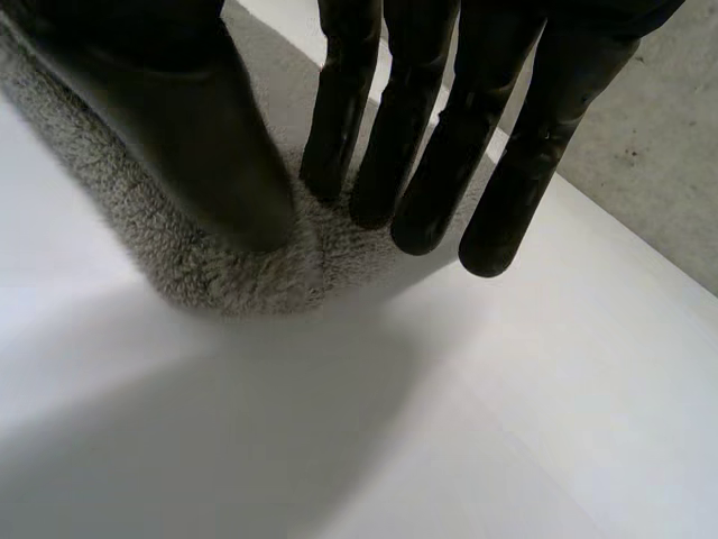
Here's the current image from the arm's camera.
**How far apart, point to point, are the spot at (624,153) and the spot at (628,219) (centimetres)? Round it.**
9 cm

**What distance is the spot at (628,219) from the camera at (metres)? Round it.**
0.60 m

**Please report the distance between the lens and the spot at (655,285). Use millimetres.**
435 mm

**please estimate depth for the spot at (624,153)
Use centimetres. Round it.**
59 cm

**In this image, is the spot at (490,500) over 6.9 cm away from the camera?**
yep

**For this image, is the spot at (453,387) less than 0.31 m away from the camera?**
yep

